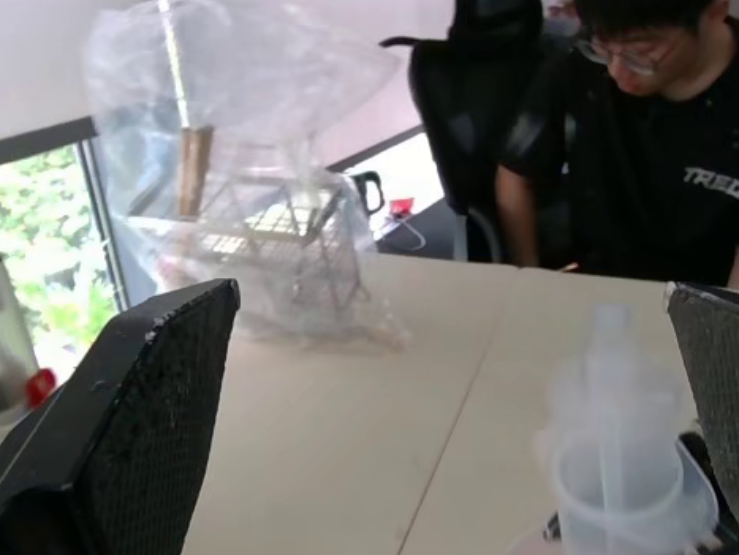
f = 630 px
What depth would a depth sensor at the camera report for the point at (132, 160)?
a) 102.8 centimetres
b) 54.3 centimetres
b
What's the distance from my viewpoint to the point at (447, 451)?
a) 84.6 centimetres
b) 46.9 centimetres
b
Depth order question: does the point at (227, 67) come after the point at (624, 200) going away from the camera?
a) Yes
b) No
b
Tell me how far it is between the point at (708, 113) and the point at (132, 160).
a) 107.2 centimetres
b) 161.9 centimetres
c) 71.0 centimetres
c
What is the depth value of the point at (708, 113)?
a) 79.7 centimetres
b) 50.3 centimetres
a
